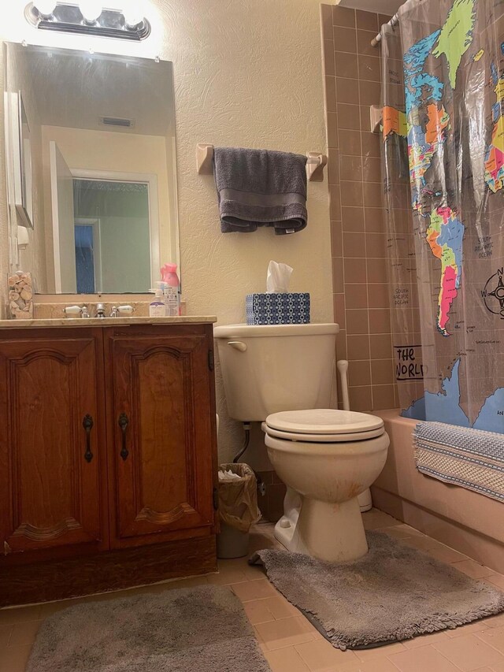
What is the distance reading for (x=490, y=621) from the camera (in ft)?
4.11

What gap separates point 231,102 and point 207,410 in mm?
1355

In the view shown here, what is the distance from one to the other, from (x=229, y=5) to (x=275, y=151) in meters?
0.68

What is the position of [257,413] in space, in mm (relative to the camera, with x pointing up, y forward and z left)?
(-290, 1882, -19)

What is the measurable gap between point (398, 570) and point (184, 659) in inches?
27.8

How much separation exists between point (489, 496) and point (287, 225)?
125cm

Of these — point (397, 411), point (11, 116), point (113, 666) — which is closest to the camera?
point (113, 666)

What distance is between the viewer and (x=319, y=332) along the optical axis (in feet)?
6.19

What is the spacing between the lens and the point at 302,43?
225 centimetres

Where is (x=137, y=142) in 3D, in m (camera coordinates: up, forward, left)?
(0.77, 2.00, 0.45)

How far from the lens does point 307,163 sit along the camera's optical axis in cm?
218

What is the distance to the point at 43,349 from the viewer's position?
4.62ft

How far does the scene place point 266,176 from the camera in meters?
2.07

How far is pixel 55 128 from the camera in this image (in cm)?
193

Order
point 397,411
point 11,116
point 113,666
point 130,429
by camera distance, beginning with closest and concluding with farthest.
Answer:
point 113,666 → point 130,429 → point 11,116 → point 397,411

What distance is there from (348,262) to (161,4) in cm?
132

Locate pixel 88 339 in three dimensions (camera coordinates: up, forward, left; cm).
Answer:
(-1, 145, 47)

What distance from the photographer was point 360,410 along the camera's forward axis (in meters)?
2.26

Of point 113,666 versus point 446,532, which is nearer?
point 113,666

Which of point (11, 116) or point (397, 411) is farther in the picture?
point (397, 411)

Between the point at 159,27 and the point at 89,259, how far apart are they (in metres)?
1.00

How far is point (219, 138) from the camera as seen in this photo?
6.95 feet
